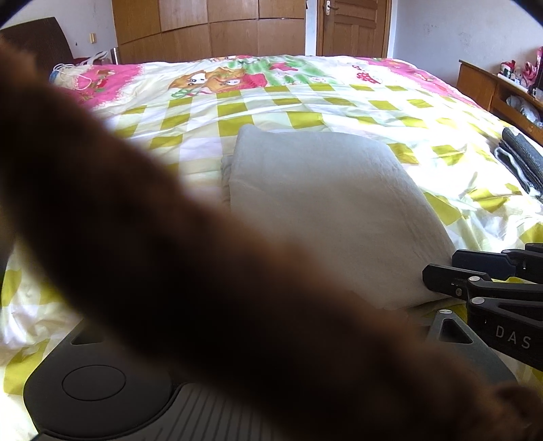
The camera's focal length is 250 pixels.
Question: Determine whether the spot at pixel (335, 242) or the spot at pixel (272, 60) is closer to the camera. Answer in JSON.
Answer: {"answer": "spot at pixel (335, 242)"}

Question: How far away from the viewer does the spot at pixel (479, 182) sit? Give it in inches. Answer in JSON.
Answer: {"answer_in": 11.5}

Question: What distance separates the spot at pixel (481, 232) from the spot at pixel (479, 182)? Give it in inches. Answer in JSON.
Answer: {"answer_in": 5.3}

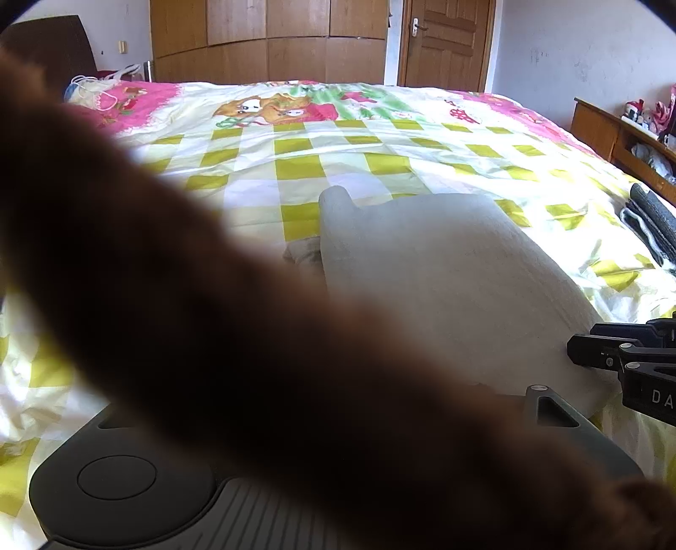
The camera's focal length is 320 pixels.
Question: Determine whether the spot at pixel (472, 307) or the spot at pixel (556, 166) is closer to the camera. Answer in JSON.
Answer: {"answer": "spot at pixel (472, 307)"}

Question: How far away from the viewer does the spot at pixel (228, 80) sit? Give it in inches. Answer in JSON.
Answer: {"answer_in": 70.6}

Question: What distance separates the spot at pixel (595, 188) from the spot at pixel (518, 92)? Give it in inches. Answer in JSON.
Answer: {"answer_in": 103.1}

